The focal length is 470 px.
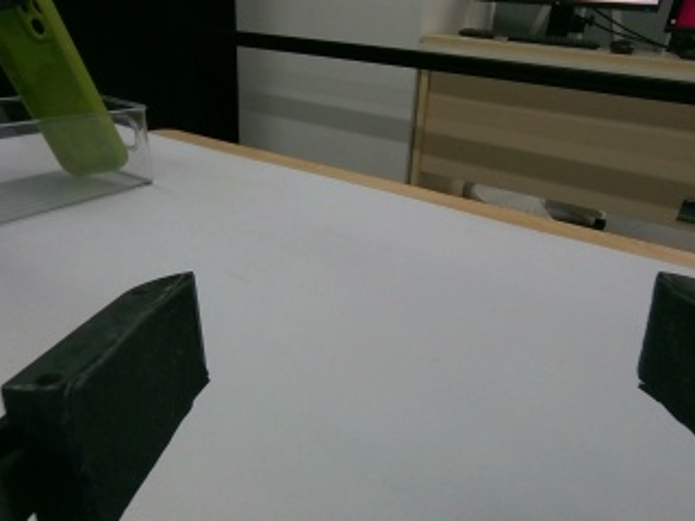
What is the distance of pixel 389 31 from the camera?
1430mm

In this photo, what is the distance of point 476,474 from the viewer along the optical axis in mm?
189

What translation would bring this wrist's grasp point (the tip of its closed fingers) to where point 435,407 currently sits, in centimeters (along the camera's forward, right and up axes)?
(11.0, 2.5, -6.3)

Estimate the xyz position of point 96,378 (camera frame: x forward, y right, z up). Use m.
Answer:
(0.065, -0.033, -0.016)

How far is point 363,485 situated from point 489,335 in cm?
12.6

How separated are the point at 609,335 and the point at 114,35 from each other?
5.357 ft

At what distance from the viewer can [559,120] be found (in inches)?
50.88

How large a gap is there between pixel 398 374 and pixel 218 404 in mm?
88

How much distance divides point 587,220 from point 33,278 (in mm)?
2055

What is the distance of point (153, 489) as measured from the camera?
0.596 feet

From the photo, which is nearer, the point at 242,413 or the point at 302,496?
the point at 302,496

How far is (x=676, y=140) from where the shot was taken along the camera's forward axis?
115.3cm

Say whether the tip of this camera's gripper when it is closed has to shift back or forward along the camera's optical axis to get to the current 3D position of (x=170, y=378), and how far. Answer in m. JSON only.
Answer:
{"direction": "back", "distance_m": 0.027}

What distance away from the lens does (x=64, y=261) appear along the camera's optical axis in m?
0.33

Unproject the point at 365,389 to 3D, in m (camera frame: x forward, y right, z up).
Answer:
(0.231, 0.009, -0.063)

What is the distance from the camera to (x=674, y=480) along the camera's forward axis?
0.19m

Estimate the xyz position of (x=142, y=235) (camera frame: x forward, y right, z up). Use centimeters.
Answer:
(37.3, -15.7, 1.9)

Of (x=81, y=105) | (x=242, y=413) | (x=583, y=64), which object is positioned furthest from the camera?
(x=583, y=64)

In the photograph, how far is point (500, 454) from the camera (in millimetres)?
197

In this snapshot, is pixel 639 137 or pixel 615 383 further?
pixel 639 137

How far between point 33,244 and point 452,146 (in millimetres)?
1327

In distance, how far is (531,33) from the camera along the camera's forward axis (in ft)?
6.23

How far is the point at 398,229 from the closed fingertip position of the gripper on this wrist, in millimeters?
294

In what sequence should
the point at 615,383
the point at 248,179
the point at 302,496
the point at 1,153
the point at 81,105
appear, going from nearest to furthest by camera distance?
the point at 302,496, the point at 615,383, the point at 1,153, the point at 81,105, the point at 248,179

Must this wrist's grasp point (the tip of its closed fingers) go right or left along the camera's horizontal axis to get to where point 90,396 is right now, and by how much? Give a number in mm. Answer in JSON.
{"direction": "left", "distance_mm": 50}

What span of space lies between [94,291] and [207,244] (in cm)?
8.7

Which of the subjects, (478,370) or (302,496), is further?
(478,370)
